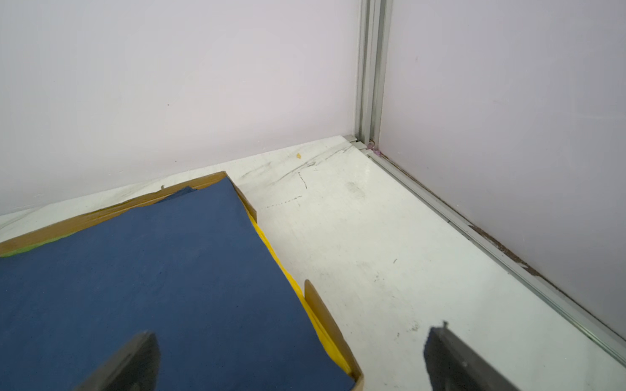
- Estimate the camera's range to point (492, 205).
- 33.9cm
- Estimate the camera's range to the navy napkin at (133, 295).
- 17.3cm
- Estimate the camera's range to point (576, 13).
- 23.6cm
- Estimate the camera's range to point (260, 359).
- 14.8cm
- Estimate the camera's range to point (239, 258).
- 20.0cm
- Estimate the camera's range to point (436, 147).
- 39.0cm
